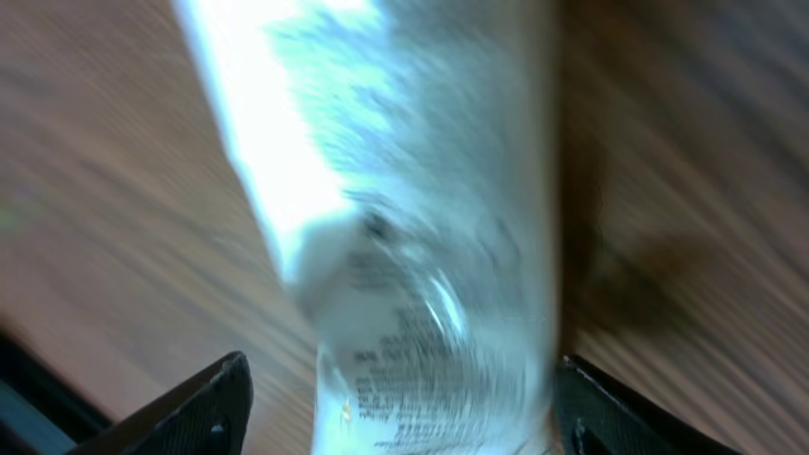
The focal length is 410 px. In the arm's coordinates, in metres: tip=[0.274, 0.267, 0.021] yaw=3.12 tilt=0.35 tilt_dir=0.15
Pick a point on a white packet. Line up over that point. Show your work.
White packet: pixel (381, 95)
Where the gripper would land: (409, 354)
Error right in the image ≈ -0.012 m
Error up in the image ≈ 0.058 m
Image right, in the arm's axes = (cos(yaw), sin(yaw)) = (cos(3.12), sin(3.12)) = (-1.000, 0.022)
Image up, in the arm's axes = (-sin(yaw), cos(yaw)) = (-0.022, -1.000)
Move = error right · image right + error up · image up = -0.012 · (-1.000, 0.022) + 0.058 · (-0.022, -1.000) = (0.011, -0.058) m
New position = tip + move = (0.274, 0.267) + (0.011, -0.058) = (0.285, 0.209) m
Distance to move = √(0.011² + (-0.058)²) = 0.059 m
Lined up to begin with (within 0.02 m)? 0.059 ≥ 0.02, so no
